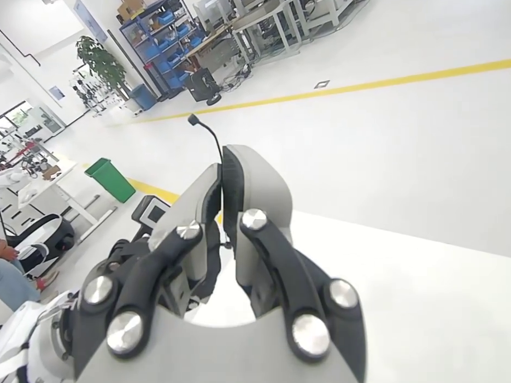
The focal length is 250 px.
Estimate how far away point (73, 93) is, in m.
6.364
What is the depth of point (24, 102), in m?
5.872
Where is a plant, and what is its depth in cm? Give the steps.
Pixel: (103, 64)
Edges: (93, 74), (111, 54)
Span in pixels = √((111 − 93)² + (74 − 54)²) = 27 px
Actual span ≈ 57.7 cm
Distance from the camera = focal length × actual span ÷ span in pixels = 250 × 57.7 ÷ 27 = 534.3 cm
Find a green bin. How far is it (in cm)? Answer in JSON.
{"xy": [103, 172], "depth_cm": 244.2}
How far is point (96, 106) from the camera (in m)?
6.260
